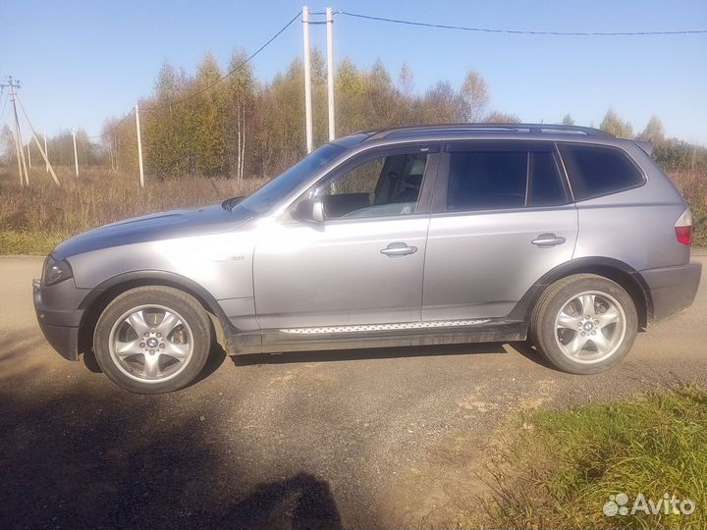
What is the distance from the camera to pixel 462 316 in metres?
4.64

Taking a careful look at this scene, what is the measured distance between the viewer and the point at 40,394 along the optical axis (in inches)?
171

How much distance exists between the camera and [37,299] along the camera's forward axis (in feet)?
14.7

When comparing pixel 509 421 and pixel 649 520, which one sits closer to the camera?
pixel 649 520

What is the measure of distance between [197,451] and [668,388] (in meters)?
3.32

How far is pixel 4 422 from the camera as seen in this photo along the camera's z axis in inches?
152

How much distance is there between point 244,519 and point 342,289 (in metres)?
1.87

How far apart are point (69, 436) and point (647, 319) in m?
4.31

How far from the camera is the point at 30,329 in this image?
5.85m

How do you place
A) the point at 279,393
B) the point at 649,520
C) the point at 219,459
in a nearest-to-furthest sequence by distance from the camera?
the point at 649,520, the point at 219,459, the point at 279,393

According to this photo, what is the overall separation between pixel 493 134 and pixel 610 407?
2.22 metres

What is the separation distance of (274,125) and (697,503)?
35.3 metres

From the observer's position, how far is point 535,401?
4.23 meters

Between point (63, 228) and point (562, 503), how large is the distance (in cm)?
1133

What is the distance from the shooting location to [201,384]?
15.0ft

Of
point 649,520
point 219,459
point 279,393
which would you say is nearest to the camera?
point 649,520

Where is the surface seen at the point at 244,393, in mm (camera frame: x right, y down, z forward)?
(-786, 929, 4398)

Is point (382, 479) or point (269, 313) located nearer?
point (382, 479)

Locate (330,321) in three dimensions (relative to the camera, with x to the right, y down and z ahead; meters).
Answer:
(-0.17, 0.41, 4.46)

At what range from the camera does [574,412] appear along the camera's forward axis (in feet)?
13.0

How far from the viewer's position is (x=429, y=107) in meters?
26.6

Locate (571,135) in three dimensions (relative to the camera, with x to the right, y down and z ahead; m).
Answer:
(1.77, -1.05, 4.94)
